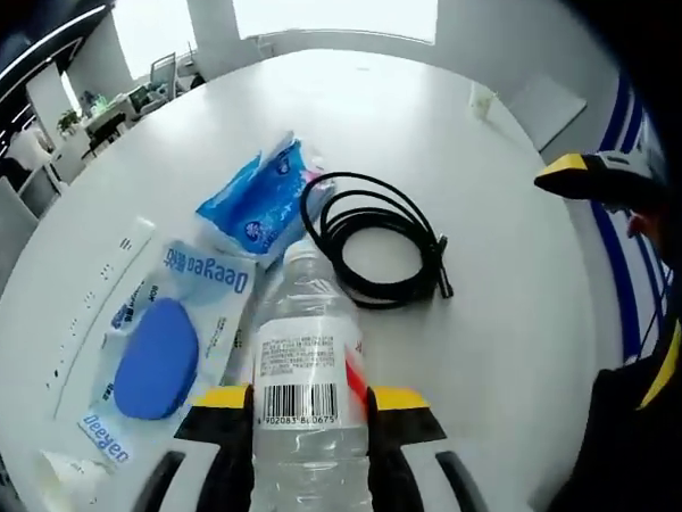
### closer to camera: the white desk at (516, 280) or pixel (498, 134)?
The white desk at (516, 280).

### closer to camera: pixel (236, 373) or pixel (182, 121)?
Pixel (236, 373).

### closer to camera: pixel (242, 154) or pixel (175, 306)?
Pixel (175, 306).

### closer to camera: pixel (329, 452) or pixel (490, 151)?
Pixel (329, 452).

### If you stretched a string from pixel (490, 151) straight to the white desk at (516, 280), how long would it be? Roughly is fine.
10 inches.

